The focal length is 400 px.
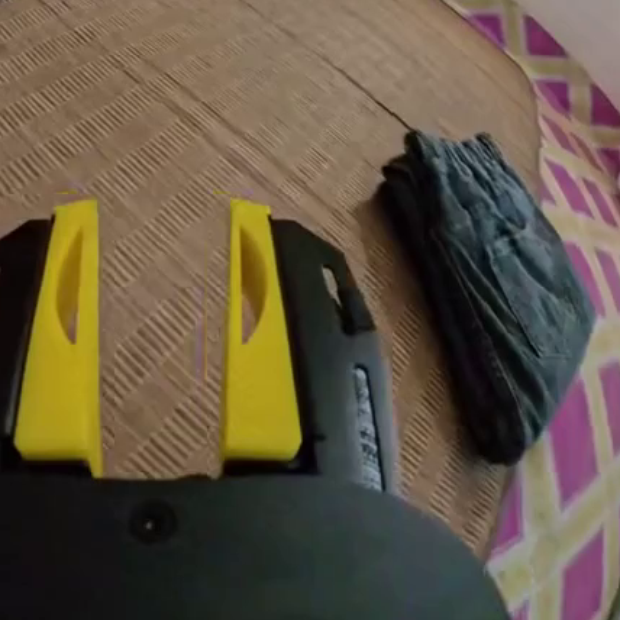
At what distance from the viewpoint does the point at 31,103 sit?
29.0 centimetres

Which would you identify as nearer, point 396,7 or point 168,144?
point 168,144

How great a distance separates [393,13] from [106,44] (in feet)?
2.959

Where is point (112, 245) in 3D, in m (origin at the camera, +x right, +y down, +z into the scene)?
(-0.157, -0.048, 0.296)

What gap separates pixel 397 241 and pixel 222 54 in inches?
13.56

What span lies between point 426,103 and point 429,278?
48.2cm

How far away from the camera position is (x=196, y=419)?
290 mm

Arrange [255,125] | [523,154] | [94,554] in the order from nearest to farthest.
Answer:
[94,554], [255,125], [523,154]

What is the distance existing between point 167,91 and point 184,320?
10.91 inches

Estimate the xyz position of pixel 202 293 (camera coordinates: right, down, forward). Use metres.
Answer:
(-0.088, -0.013, 0.329)

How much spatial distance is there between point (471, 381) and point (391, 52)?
2.345ft

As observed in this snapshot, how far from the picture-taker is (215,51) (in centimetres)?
47.1

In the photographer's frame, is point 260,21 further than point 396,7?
No

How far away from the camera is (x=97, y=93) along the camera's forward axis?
1.118ft

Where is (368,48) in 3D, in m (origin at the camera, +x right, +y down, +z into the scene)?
(0.156, -0.514, 0.737)

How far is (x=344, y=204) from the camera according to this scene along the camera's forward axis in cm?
48.3

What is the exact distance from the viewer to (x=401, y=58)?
80.6 cm

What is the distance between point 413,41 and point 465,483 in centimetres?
97.6

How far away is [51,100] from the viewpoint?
30.5 cm

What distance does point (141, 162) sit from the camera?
34.3 centimetres

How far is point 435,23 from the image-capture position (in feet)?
3.648

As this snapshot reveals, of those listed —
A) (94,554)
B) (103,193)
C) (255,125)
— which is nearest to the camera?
(94,554)

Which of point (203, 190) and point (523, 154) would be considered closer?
point (203, 190)
